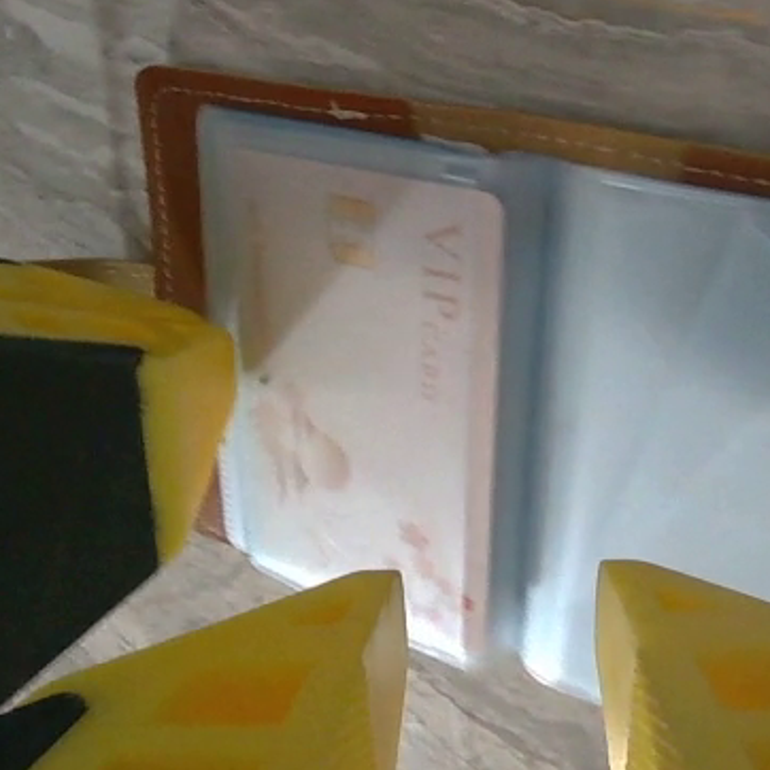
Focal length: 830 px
**Question:** The pink credit card at (377, 396) sideways from the fingers: how far? Answer in centimetres. Digits only. Positive means right.
**Answer:** -2.1

**Question:** How far forward, along the gripper's axis, is the pink credit card at (377, 396) from the tips of the jaws? Answer in centimetres. Digits only.
**Answer:** 5.2

